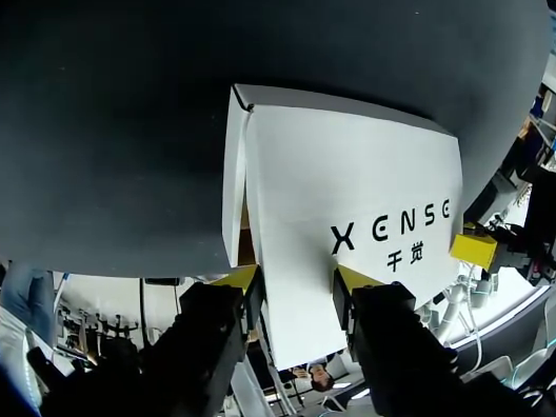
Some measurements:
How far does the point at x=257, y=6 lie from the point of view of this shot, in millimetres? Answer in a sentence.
The camera is separated from the point at x=257, y=6 by 82 mm.
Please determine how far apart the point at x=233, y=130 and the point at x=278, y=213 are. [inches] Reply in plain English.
Straight-line distance, the point at x=233, y=130 to the point at x=278, y=213: 2.0 in.
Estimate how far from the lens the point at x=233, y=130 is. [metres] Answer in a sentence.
The point at x=233, y=130 is at a depth of 0.114 m.
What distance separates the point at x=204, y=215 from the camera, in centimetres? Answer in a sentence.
Measured from the camera, the point at x=204, y=215 is 18.8 cm away.
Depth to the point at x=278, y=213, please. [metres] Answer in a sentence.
The depth of the point at x=278, y=213 is 0.107 m.
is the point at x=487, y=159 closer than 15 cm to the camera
No
